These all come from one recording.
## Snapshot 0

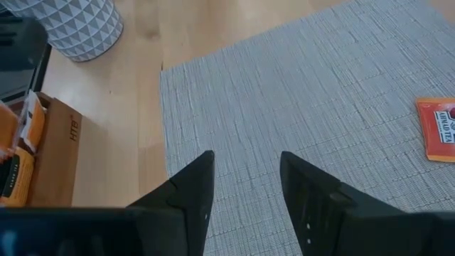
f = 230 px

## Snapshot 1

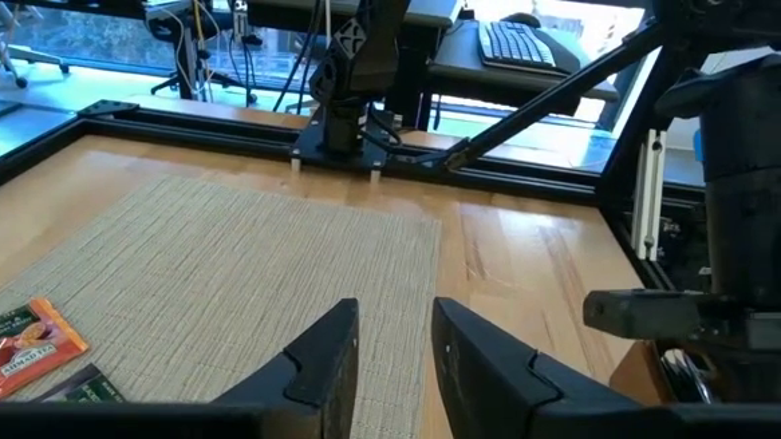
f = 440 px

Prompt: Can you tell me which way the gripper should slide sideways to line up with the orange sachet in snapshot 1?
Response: left

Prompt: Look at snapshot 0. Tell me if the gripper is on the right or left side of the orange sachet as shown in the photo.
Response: left

